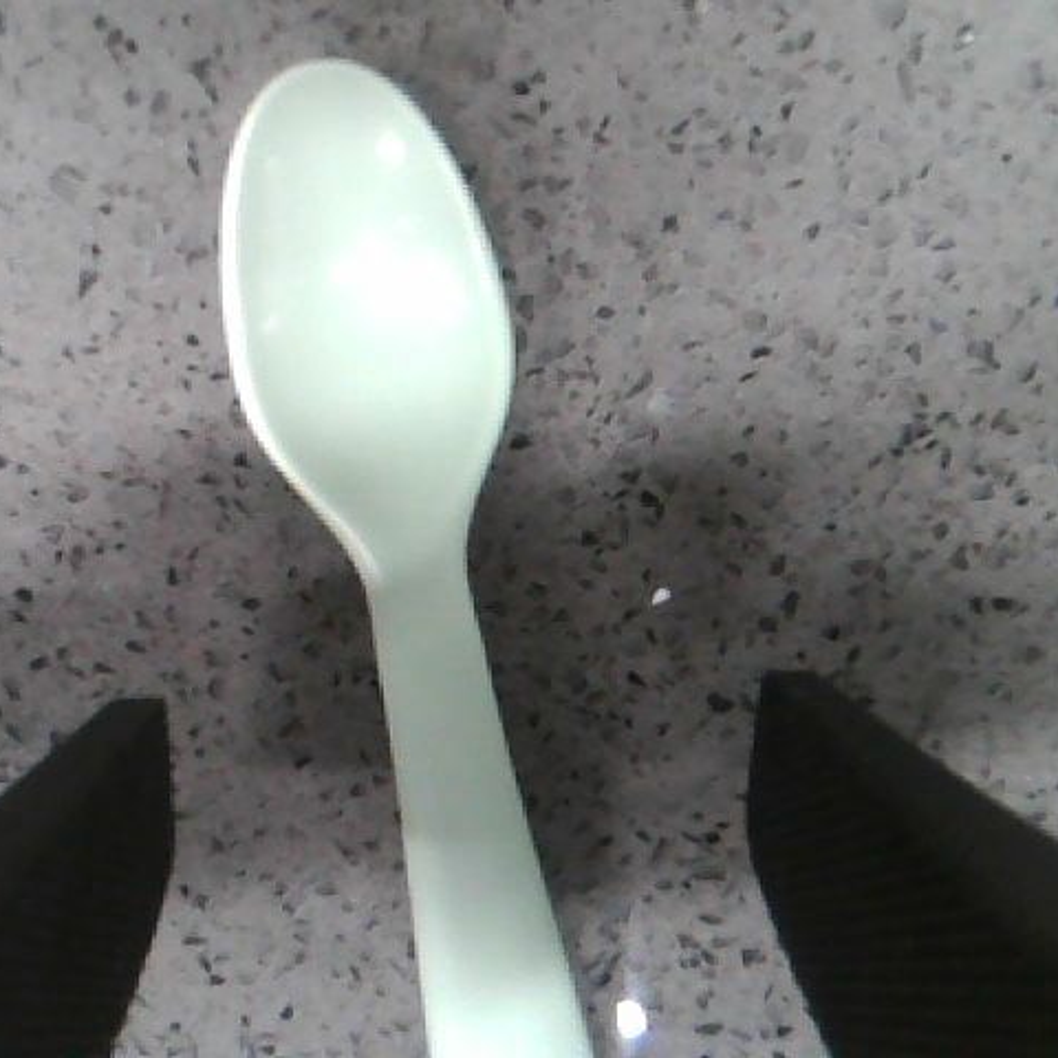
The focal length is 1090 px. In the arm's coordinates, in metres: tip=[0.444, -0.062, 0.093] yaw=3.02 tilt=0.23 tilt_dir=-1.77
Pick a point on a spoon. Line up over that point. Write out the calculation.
Spoon: pixel (371, 347)
Where the gripper would land: (453, 708)
Error right in the image ~ -0.010 m
Error up in the image ~ 0.044 m
Image right, in the arm's axes = (cos(yaw), sin(yaw)) = (cos(3.02), sin(3.02)) = (-0.993, 0.121)
Image up, in the arm's axes = (-sin(yaw), cos(yaw)) = (-0.121, -0.993)
Move = error right * image right + error up * image up = -0.010 * (-0.993, 0.121) + 0.044 * (-0.121, -0.993) = (0.005, -0.045) m
Goal = tip + move = (0.444, -0.062) + (0.005, -0.045) = (0.449, -0.107) m
Distance to move = sqrt(0.005**2 + (-0.045)**2) = 0.045 m
Already lined up (within 0.02 m)? 0.045 >= 0.02, so no
